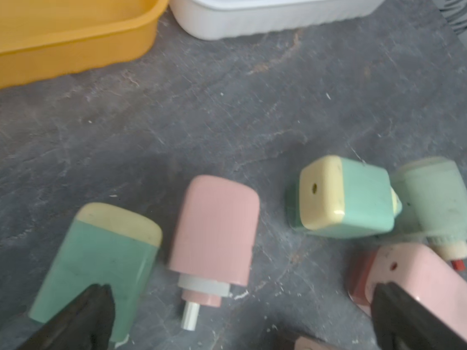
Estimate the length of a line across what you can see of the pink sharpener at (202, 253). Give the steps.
True span ≈ 5.3 cm
Edges: (172, 247), (250, 263)
Span in pixels = √((250 − 172)² + (263 − 247)²) = 80 px
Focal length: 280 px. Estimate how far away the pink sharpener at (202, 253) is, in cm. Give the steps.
Depth = focal length × true span ÷ span in pixels = 280 × 5.3 ÷ 80 = 18.6 cm
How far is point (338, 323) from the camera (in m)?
0.264
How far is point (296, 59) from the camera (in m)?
0.375
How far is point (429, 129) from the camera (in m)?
0.398
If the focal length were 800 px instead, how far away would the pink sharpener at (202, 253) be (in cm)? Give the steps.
Depth = focal length × true span ÷ span in pixels = 800 × 5.3 ÷ 80 = 53.0 cm
